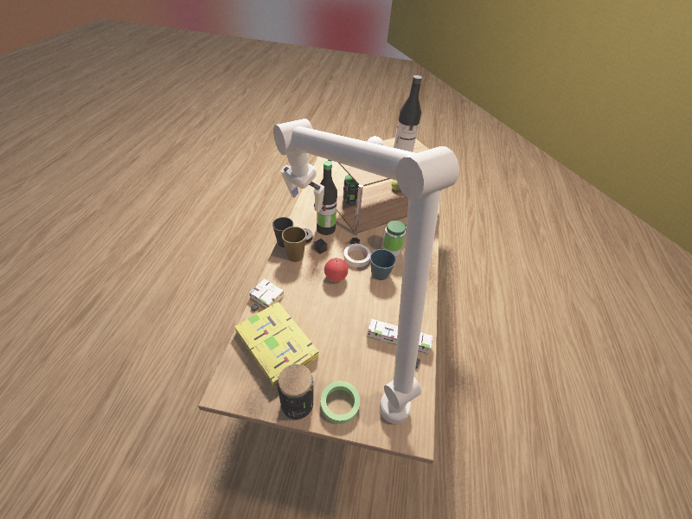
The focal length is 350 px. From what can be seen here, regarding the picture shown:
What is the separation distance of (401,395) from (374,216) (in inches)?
32.45

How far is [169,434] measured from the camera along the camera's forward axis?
1.443 m

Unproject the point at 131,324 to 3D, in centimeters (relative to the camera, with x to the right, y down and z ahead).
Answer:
(-107.7, 32.7, 177.3)

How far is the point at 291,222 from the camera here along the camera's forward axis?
1312mm

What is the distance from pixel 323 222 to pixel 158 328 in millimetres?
1062

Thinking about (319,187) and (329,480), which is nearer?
(319,187)

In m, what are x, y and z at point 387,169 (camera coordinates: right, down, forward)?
(0.063, -0.137, 0.543)

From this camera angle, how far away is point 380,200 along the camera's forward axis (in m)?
1.564

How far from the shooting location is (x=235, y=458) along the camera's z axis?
1399 millimetres

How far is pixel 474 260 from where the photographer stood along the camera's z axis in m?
2.233

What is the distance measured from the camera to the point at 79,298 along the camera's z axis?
185.7 cm

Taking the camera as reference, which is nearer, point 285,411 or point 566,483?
point 285,411

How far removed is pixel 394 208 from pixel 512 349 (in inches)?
38.52

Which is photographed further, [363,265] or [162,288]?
[162,288]

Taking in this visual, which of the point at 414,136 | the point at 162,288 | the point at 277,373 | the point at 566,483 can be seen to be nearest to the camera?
the point at 277,373

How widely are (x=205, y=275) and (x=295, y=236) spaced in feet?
3.184

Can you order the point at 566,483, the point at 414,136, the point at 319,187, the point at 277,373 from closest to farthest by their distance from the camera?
1. the point at 319,187
2. the point at 277,373
3. the point at 414,136
4. the point at 566,483

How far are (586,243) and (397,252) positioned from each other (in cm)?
181.2

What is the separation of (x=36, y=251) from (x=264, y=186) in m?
1.410

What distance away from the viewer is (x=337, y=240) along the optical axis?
54.55 inches

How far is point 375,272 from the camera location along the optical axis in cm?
122.6

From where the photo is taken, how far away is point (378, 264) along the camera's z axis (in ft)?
4.233

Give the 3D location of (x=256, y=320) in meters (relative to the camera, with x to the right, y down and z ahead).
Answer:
(-0.272, 0.185, 1.073)
